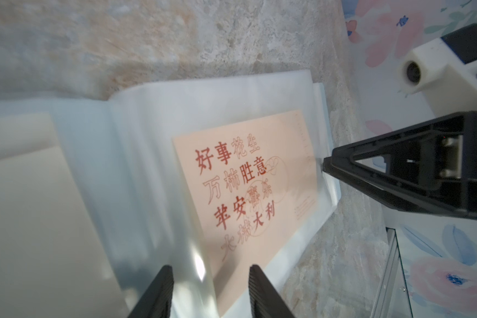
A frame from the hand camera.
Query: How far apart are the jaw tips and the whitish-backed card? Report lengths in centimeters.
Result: 6
